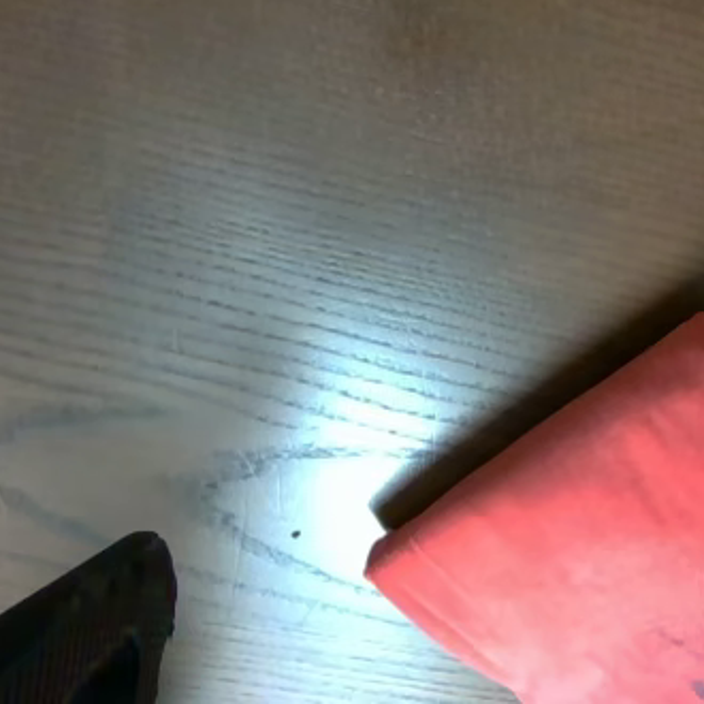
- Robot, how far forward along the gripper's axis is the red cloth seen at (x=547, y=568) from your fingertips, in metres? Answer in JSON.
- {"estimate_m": 0.115}
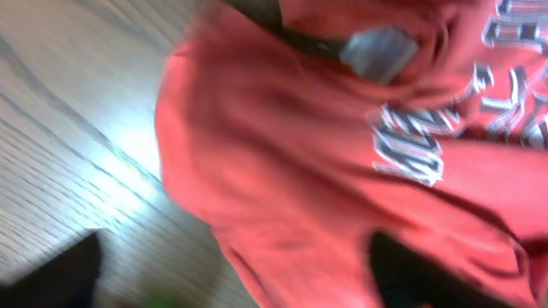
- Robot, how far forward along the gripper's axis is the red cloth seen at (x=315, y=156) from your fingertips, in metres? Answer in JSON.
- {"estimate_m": 0.111}
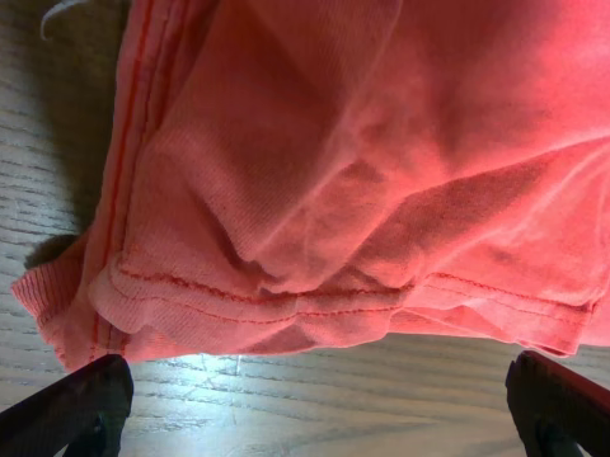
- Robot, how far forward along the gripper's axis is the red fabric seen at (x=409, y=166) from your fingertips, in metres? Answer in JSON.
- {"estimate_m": 0.046}
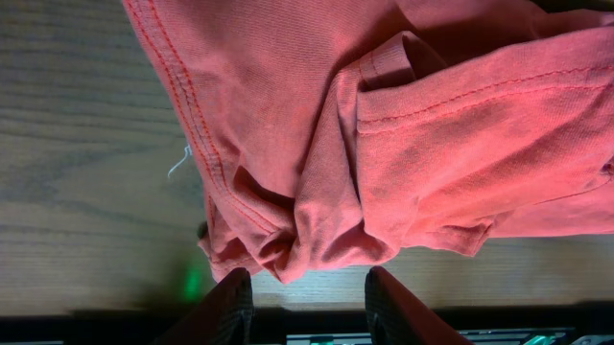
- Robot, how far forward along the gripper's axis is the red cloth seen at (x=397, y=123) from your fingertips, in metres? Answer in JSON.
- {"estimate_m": 0.063}
